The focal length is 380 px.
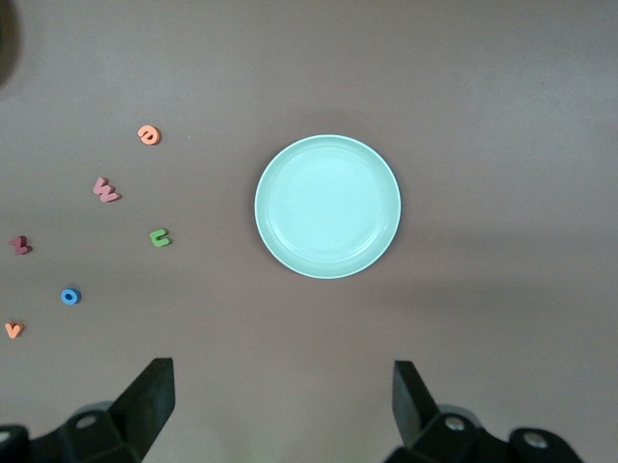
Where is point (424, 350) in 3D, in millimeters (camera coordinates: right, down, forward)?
(174, 182, 575)

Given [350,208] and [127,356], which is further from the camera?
[127,356]

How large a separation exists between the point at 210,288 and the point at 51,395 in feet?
1.11

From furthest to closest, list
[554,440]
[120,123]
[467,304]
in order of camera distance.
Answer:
[467,304], [120,123], [554,440]

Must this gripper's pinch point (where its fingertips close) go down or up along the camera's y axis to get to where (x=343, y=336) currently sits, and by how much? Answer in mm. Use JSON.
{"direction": "down", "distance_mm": 99}

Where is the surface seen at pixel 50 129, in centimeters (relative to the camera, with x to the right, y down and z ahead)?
(-36.6, -14.5, 51.9)

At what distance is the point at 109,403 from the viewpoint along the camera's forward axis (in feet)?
2.02

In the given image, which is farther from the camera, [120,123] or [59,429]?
[120,123]

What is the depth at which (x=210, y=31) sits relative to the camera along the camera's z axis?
48.5cm

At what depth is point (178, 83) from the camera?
500 millimetres

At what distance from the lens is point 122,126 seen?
0.52m

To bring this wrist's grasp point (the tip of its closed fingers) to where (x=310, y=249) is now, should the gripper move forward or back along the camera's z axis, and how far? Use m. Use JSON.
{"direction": "forward", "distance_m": 0.376}

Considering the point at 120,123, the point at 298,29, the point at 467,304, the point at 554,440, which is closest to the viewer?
the point at 554,440

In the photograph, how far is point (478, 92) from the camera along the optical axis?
492 mm

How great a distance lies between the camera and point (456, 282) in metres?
0.55

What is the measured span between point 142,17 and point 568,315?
2.408 ft

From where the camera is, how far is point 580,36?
1.558 ft

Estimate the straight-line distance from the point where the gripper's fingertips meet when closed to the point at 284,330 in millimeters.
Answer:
423

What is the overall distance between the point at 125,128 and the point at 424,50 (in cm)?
41.8

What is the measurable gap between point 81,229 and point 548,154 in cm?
67.5

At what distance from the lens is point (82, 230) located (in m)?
0.55

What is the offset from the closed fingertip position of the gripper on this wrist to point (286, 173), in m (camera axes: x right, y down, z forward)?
(-0.024, -0.142, 0.349)

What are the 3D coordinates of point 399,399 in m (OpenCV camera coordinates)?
(0.034, 0.064, 0.142)

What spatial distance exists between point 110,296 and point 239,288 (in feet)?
0.67

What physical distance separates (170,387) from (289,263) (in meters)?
0.38

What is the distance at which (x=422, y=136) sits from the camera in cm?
50.7
